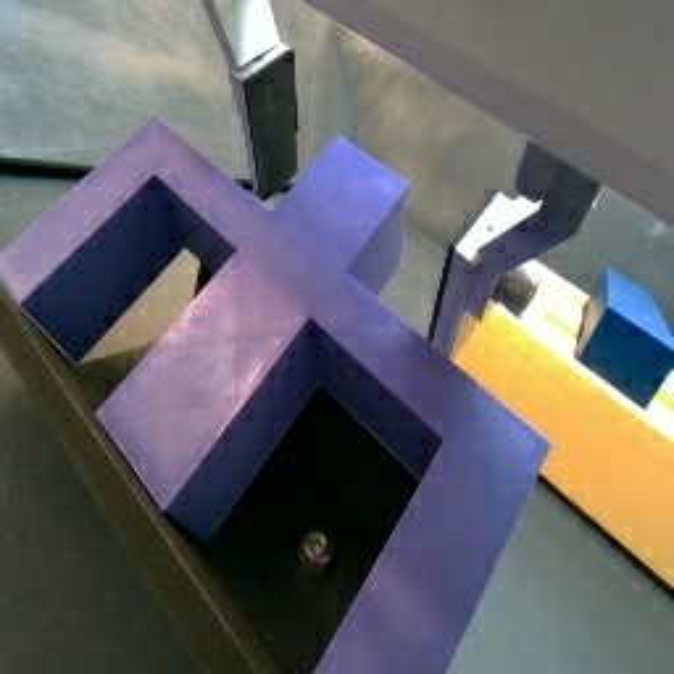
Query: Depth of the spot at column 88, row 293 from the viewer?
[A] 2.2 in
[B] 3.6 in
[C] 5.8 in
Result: C
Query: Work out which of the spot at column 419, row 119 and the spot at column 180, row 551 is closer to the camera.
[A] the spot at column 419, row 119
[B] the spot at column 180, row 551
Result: B
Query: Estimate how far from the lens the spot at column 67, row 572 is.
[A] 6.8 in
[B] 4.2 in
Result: B
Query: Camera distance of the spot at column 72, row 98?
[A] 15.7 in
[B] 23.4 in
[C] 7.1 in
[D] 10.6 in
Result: D
